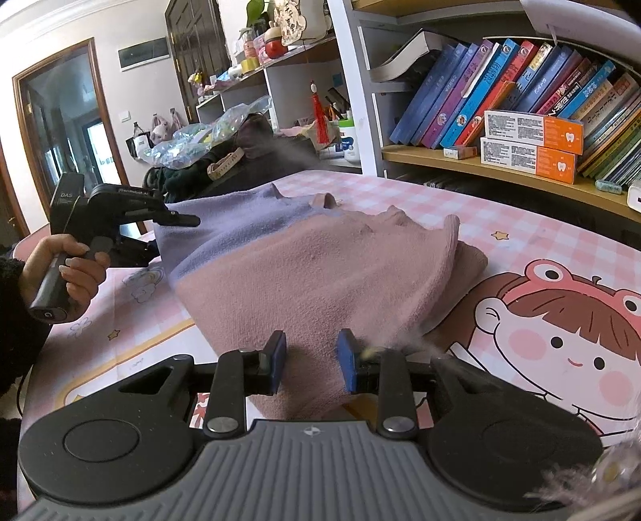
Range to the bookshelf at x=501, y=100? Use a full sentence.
Seen from the camera, the bookshelf at x=501, y=100 lies at a depth of 12.7 in.
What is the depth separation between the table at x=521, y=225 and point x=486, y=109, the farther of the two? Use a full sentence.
The difference in camera distance, point x=486, y=109 minus the table at x=521, y=225, is 3.2 in.
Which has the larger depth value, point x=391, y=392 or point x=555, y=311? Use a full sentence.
Measured from the camera, the farther of point x=391, y=392 and point x=555, y=311 is point x=555, y=311.
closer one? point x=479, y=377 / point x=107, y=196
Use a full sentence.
Of point x=107, y=196 and point x=479, y=377, the one nearer the lens is point x=479, y=377.
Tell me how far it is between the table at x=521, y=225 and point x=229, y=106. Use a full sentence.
The Euclidean distance from the table at x=521, y=225 to point x=229, y=106 measures 44.4 in.
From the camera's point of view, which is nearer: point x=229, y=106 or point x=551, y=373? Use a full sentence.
Of point x=551, y=373 and point x=229, y=106, the one nearer the lens is point x=551, y=373.
